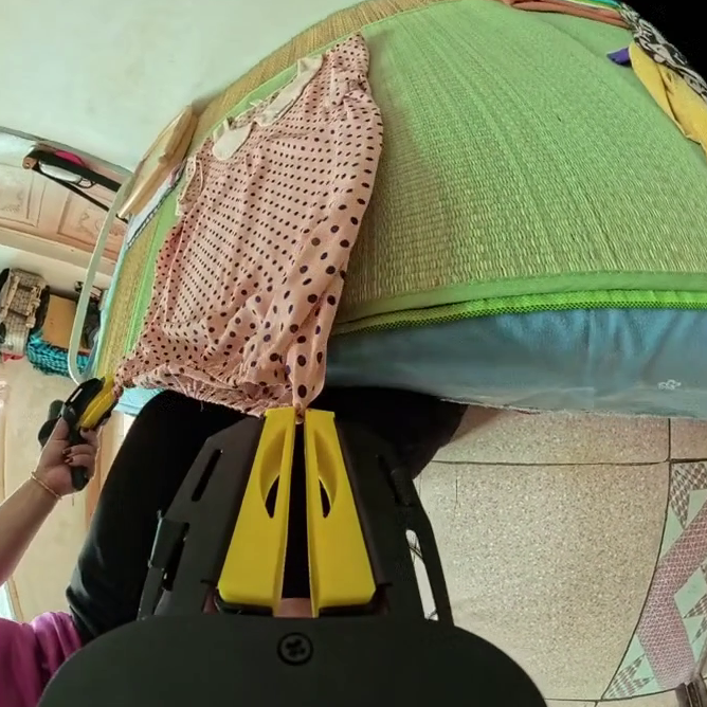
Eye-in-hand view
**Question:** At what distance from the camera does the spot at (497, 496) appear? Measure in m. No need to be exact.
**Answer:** 0.61 m

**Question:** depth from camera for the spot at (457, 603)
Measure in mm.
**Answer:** 556 mm

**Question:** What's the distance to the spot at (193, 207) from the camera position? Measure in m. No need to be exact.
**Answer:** 0.53 m

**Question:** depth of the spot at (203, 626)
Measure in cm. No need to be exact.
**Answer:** 3 cm

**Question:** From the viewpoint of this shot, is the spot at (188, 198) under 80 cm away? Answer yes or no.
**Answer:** Yes

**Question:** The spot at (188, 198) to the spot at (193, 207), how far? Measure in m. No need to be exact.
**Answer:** 0.06 m

